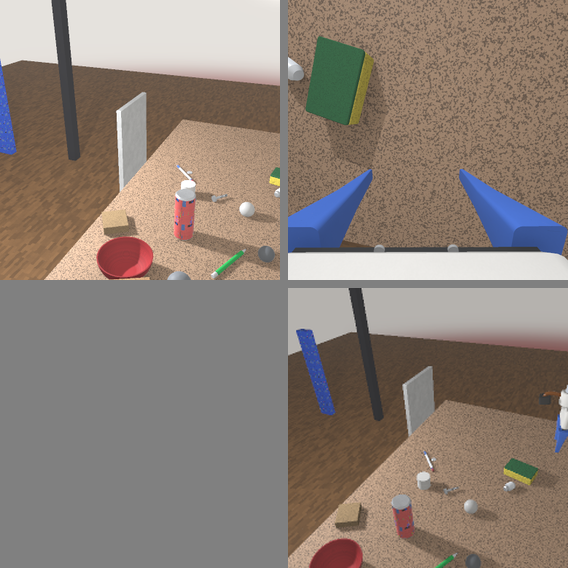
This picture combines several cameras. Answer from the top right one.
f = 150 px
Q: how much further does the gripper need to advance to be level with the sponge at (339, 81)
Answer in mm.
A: about 57 millimeters
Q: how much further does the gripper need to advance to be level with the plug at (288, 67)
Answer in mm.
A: about 78 millimeters
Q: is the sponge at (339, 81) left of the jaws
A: yes
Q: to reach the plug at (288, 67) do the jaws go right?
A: no
